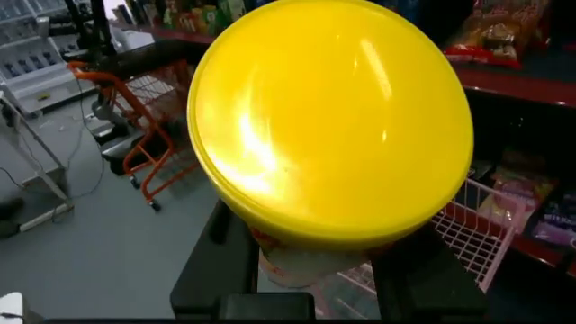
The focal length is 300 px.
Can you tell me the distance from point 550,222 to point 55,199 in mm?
2827

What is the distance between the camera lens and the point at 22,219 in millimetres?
2087

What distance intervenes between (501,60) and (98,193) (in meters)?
2.44

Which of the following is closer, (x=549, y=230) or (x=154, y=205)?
(x=549, y=230)

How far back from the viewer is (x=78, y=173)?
94.99 inches

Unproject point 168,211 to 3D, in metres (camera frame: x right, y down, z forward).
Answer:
(-0.752, 0.277, 1.800)

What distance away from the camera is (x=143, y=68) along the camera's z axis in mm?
1606

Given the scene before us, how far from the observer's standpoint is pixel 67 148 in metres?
2.82

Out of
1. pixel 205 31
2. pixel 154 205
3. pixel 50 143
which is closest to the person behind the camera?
pixel 205 31

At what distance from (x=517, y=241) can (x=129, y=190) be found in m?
2.18

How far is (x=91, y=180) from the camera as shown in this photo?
2.28m

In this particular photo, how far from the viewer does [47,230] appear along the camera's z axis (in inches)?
77.10

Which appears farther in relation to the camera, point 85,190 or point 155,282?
point 85,190

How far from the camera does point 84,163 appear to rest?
2516 millimetres

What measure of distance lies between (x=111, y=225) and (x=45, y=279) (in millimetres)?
422

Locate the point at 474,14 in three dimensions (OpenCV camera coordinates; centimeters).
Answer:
(43.4, -35.9, 67.7)

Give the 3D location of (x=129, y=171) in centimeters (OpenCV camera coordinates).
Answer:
(-113.3, 2.8, 203.4)

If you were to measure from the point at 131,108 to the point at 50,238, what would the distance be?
1.04 metres

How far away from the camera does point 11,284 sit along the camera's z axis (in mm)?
1663

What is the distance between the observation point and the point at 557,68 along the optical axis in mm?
565

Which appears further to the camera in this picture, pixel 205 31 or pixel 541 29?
pixel 205 31

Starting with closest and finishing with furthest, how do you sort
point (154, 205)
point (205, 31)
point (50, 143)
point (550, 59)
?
point (550, 59) < point (205, 31) < point (154, 205) < point (50, 143)

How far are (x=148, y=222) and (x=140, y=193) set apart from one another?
12.77 inches
